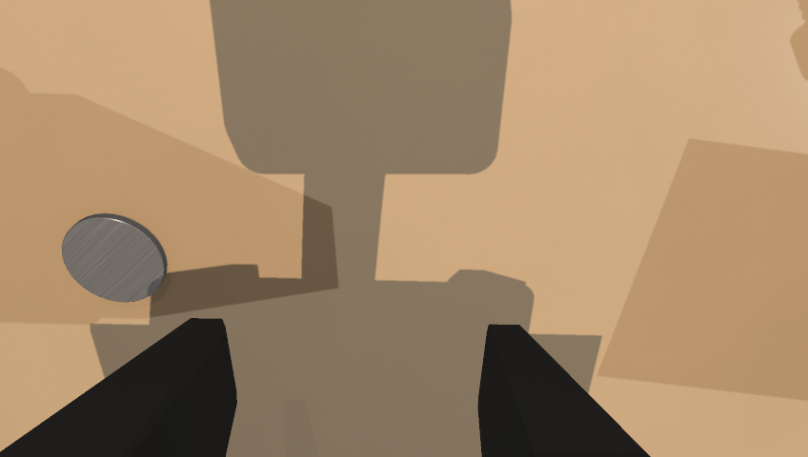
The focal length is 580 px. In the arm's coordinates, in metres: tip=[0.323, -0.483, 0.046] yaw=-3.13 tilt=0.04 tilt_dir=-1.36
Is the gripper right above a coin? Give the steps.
Coin: at (114, 257)
Going straight down, the gripper lands at: (368, 268)
Gap right in the image ≈ -0.050 m
Gap up in the image ≈ 0.002 m
Image right, in the arm's axes = (cos(yaw), sin(yaw)) = (cos(-3.13), sin(-3.13)) = (-1.000, -0.012)
Image up, in the arm's axes = (-sin(yaw), cos(yaw)) = (0.012, -1.000)
Move = gap right × image right + gap up × image up = -0.050 × (-1.000, -0.012) + 0.002 × (0.012, -1.000) = (0.050, -0.001) m
New position = tip + move = (0.323, -0.483) + (0.050, -0.001) = (0.373, -0.484) m
Length of the move = √(0.050² + (-0.001)²) = 0.050 m
Lined up (within 0.02 m)? 0.050 ≥ 0.02, so no
